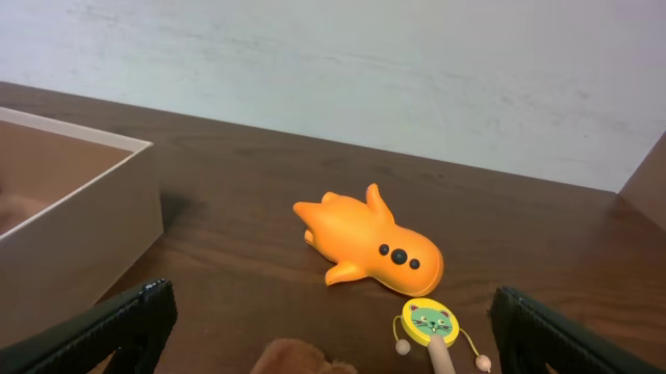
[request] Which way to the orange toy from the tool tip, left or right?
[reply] Right.
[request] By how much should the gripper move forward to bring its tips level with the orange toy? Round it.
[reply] 18 centimetres.
